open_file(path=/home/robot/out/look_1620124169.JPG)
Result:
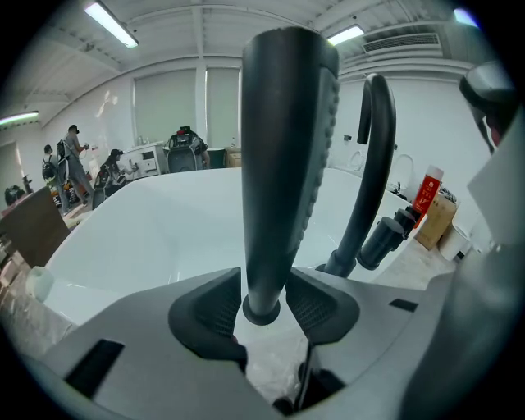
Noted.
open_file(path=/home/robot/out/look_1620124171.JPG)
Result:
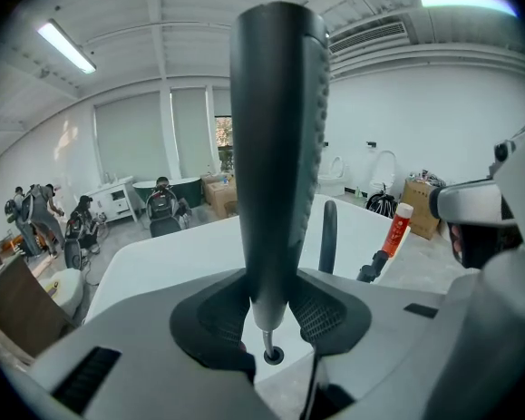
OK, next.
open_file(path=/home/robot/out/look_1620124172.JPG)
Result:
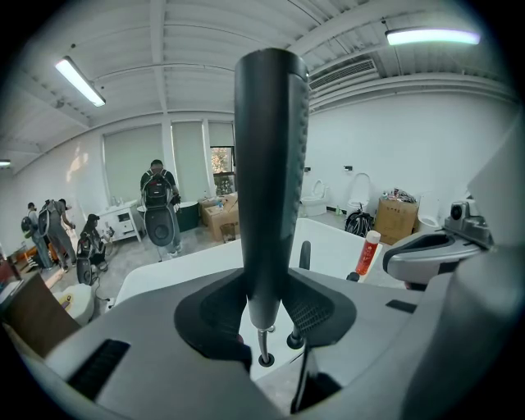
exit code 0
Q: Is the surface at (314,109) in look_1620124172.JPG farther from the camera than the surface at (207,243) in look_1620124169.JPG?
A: Yes.
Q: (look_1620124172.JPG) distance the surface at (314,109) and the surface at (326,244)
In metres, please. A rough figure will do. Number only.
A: 4.2
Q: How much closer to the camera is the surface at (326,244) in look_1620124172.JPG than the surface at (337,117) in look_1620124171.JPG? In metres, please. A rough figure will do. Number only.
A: 2.0
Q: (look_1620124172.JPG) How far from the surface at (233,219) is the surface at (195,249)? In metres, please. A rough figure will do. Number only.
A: 0.9
